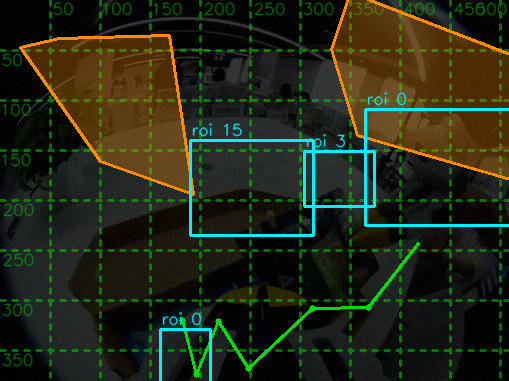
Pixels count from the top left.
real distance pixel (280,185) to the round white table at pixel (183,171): 277 mm
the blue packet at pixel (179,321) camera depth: 143 mm
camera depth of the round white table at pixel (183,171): 424 mm
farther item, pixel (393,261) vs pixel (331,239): pixel (393,261)
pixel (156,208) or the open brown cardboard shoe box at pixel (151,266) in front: the open brown cardboard shoe box at pixel (151,266)
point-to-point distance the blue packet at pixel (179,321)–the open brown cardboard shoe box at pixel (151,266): 76 mm
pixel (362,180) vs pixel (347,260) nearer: pixel (347,260)
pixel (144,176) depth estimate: 376 mm
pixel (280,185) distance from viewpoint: 465 mm
